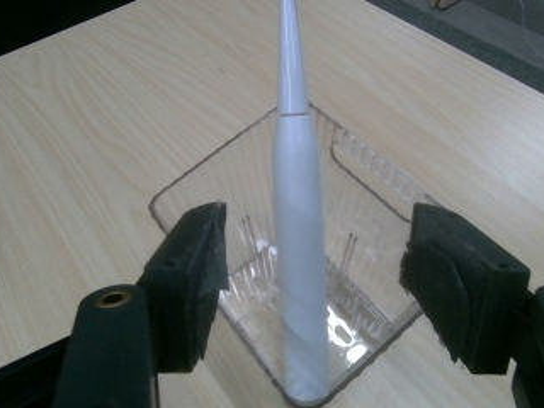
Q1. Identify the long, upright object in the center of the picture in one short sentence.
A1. It is a slim white object that looks like an electric toothbrush.

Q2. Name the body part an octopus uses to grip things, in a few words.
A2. Its arms, lined with suckers

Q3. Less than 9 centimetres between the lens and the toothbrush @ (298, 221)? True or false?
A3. false

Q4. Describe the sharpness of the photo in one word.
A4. Soft

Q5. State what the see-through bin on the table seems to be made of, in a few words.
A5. Clear plastic

